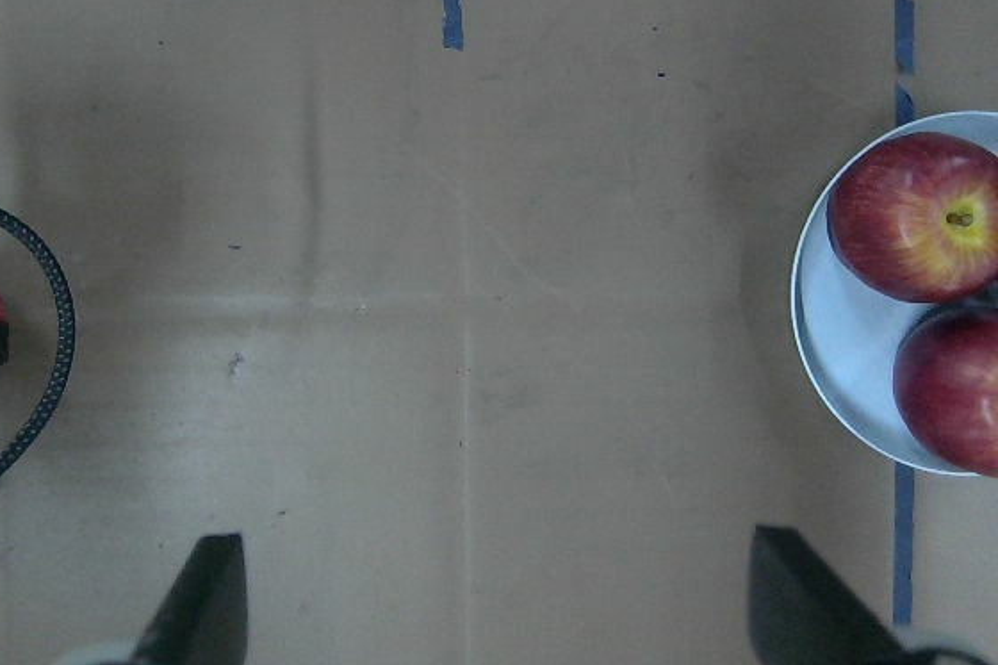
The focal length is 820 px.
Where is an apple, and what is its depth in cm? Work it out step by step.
Position in the image: (913, 207)
Endpoints: (912, 134), (912, 302)
Size in the image = 302 − 134 = 168 px
Real size ≈ 7.6 cm
Depth = focal length × real size / size in the image = 820 × 7.6 / 168 = 37.1 cm
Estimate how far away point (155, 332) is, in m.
0.426
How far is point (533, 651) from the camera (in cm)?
43.1
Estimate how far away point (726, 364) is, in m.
0.429
